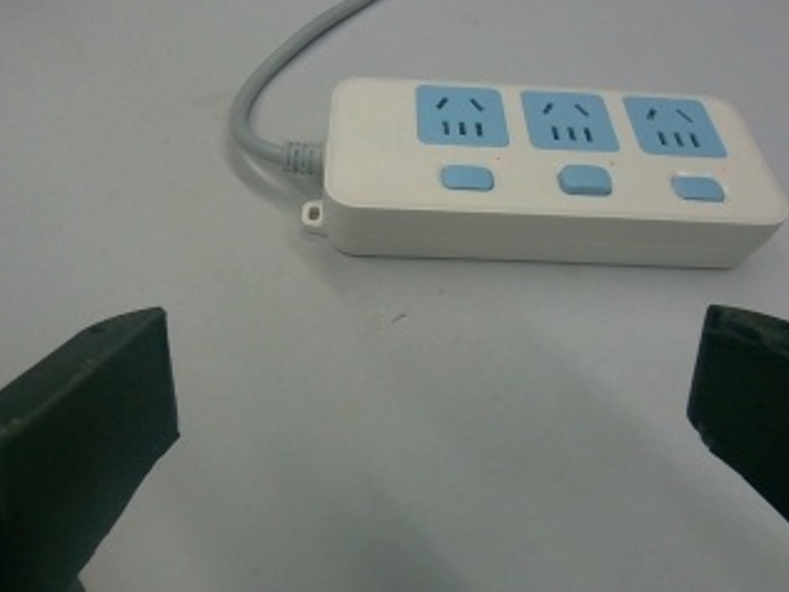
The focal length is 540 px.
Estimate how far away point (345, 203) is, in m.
0.183
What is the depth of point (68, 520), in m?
0.066
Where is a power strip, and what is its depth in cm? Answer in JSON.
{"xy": [483, 171], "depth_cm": 19.3}
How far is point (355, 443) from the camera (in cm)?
16.6
